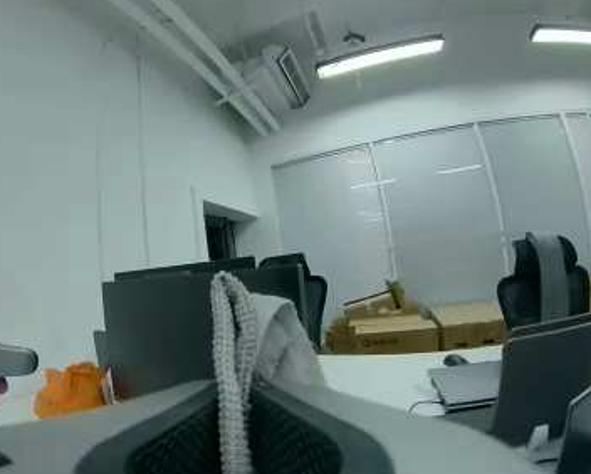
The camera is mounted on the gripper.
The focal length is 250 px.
Please report the distance between the lens and pixel (405, 234). Answer: 104.0 inches.
Tell me which of the grey cloth @ (232, 330) and pixel (146, 66) is more distant from the lens. Answer: Pixel (146, 66).
Check if pixel (123, 321) is closer to camera than pixel (143, 84). Answer: Yep.
How far from the camera would you say pixel (180, 249) is? Answer: 64.4 inches.
Q: distance between the grey cloth @ (232, 330) and pixel (143, 84)? Answer: 82.1 inches.
